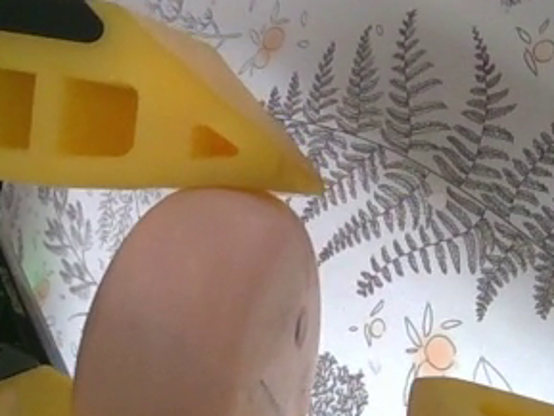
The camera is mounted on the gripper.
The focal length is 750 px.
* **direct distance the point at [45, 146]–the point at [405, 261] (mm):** 180
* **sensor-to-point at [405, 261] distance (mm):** 259
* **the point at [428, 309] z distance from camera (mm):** 249
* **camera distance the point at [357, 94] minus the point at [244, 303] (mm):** 203
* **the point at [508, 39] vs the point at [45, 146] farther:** point at [508, 39]
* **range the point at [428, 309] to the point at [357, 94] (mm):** 87
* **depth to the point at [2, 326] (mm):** 410
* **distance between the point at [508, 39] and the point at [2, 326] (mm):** 304
